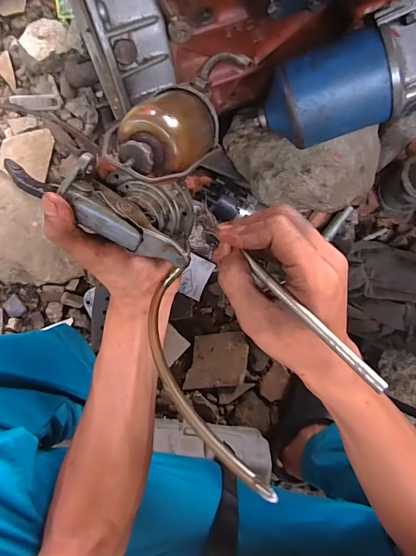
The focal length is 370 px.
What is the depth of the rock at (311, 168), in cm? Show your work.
Edges: (222, 146), (378, 163)
Actual size ≈ 24.4 cm
Size in the image = √((378 − 222)² + (163 − 146)²) = 157 px
Distance from the camera = focal length × actual size ÷ size in the image = 370 × 24.4 ÷ 157 = 57.5 cm
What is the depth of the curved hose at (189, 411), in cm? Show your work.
Edges: (173, 270), (272, 503)
Actual size ≈ 17.7 cm
Size in the image = √((272 − 173)² + (503 − 270)²) = 253 px
Distance from the camera = focal length × actual size ÷ size in the image = 370 × 17.7 ÷ 253 = 25.9 cm
